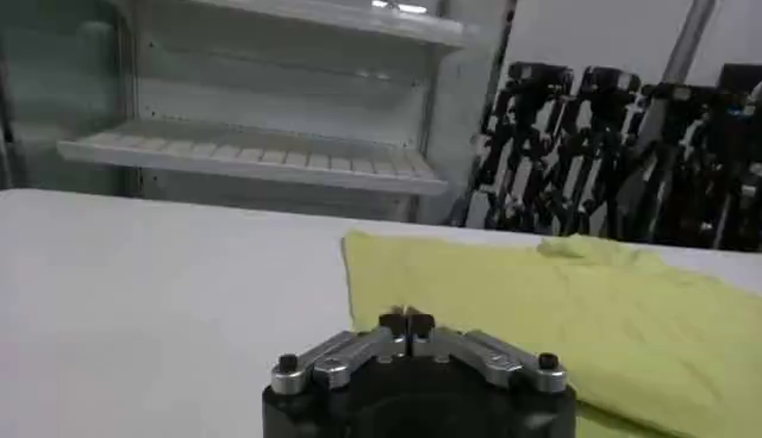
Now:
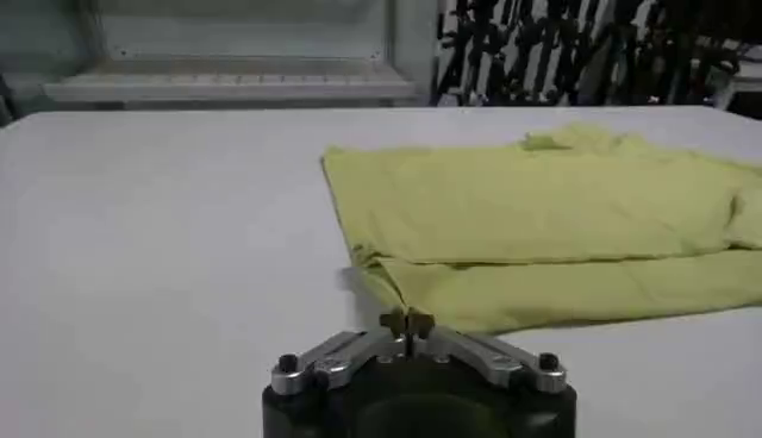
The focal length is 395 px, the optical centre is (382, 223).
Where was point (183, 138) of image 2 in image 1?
[169, 246]
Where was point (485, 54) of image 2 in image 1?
[525, 159]
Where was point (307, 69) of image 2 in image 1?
[336, 151]
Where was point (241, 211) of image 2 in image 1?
[204, 406]
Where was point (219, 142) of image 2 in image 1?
[211, 258]
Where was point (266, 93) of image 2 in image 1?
[288, 174]
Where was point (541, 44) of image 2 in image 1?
[583, 154]
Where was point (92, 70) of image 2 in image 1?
[115, 128]
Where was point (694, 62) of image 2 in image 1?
[747, 189]
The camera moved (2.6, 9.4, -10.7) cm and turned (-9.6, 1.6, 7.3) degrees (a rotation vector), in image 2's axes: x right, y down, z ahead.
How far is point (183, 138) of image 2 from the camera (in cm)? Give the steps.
Match in image 1: (169, 246)
Lens distortion: small
Without the rotation = (169, 246) rotated by (9.6, -1.6, -7.3) degrees = (155, 208)
Parallax in y = 208 - 138 = 70 px
Pixels from centre = 208 - 223 = -15 px
Depth = (focal length · move down - pixels from centre · move ahead) / parallax = (395 · 9.4 - (-15) · (-10.7)) / 70 = (3713 - 160.5) / 70 = 3552.5 / 70 = 50.8 cm
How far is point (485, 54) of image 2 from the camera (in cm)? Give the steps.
Match in image 1: (525, 159)
Lens distortion: small
Without the rotation = (525, 159) rotated by (9.6, -1.6, -7.3) degrees = (505, 72)
Parallax in x = 505 - 485 = 20 px
Pixels from centre = 505 - 382 = 123 px
Depth = (focal length · move right - pixels from centre · move ahead) / parallax = (395 · 2.6 - 123 · (-10.7)) / 20 = (1027 - (-1316.1)) / 20 = 2343.1 / 20 = 117.2 cm
